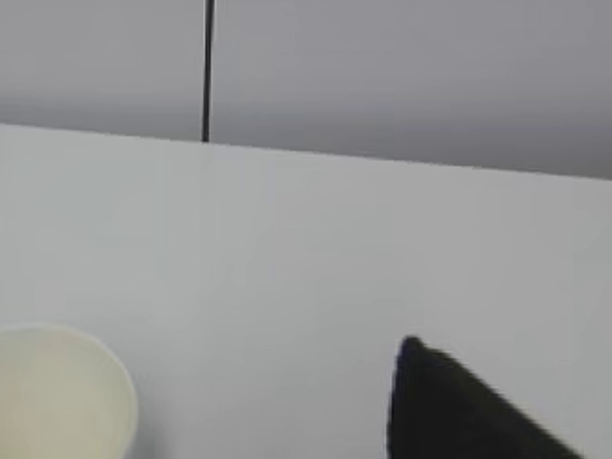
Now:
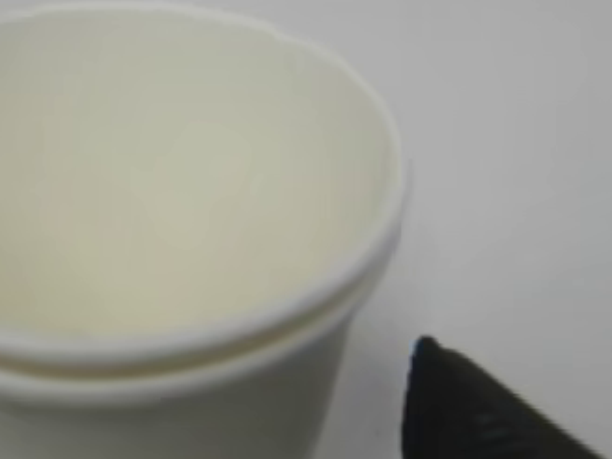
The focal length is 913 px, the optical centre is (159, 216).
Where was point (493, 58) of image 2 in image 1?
[243, 232]
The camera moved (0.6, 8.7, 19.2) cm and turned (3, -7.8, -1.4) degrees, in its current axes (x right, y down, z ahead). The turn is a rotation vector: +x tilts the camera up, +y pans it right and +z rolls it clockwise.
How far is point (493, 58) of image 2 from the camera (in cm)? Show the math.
In image 1: (243, 232)
Lens distortion: small
Corrected for the turn = (243, 232) rotated by (-3, 7.8, 1.4) degrees = (370, 285)
Parallax in y = 285 − 58 = 227 px
Pixels from centre = 285 − 216 = 69 px
Depth = (focal length × move down − pixels from centre × move ahead) / parallax = (913 × 8.7 − 69 × 19.2) / 227 = (7943.1 − 1324.8) / 227 = 6618.3 / 227 = 29.2 cm
